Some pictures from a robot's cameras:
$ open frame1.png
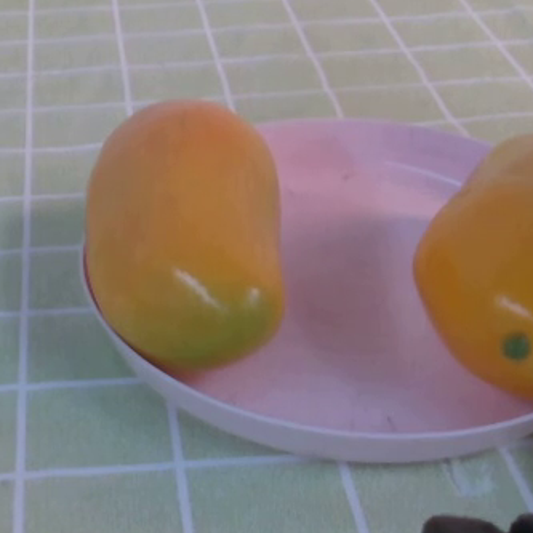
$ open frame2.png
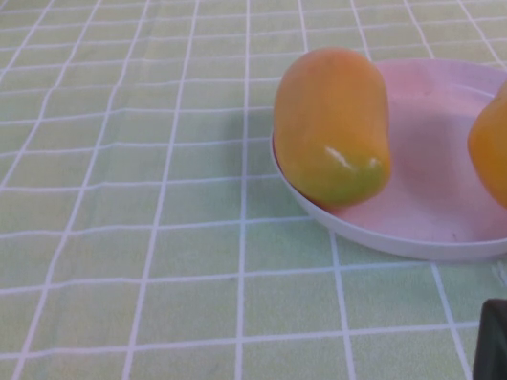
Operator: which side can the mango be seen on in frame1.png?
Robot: left
